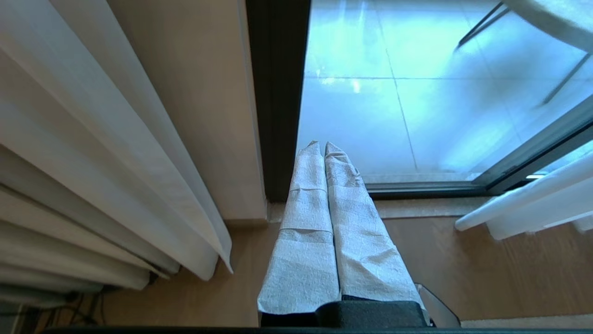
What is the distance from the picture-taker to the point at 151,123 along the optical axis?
461 millimetres

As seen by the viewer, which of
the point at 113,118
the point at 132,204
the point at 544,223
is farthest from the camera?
the point at 544,223

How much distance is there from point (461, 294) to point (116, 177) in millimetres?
1312

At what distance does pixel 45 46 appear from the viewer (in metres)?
0.27

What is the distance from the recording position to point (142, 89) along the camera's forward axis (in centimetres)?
41.8

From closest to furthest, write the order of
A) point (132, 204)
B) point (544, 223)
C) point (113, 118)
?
point (113, 118) → point (132, 204) → point (544, 223)

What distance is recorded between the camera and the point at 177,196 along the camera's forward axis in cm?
59.1

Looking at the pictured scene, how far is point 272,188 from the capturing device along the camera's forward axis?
1126mm

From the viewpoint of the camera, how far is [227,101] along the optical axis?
0.54 metres

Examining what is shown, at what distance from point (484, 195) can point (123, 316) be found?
1.66 meters

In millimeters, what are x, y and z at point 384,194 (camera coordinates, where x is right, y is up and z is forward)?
(378, -90, 1358)

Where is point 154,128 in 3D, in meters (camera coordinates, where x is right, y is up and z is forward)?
(-0.228, 0.071, 0.472)

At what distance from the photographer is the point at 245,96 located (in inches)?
21.20

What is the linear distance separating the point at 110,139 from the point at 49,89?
4.08 inches

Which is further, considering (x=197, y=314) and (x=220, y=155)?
(x=197, y=314)

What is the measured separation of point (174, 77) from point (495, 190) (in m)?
1.48

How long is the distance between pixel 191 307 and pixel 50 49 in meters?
1.11

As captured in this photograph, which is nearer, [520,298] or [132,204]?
[132,204]

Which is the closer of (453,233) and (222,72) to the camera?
(222,72)

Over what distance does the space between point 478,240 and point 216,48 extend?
4.561 feet

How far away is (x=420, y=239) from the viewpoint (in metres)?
1.34

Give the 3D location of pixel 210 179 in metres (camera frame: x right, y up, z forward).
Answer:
(-0.239, -0.014, 0.812)

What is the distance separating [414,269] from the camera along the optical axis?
1276mm
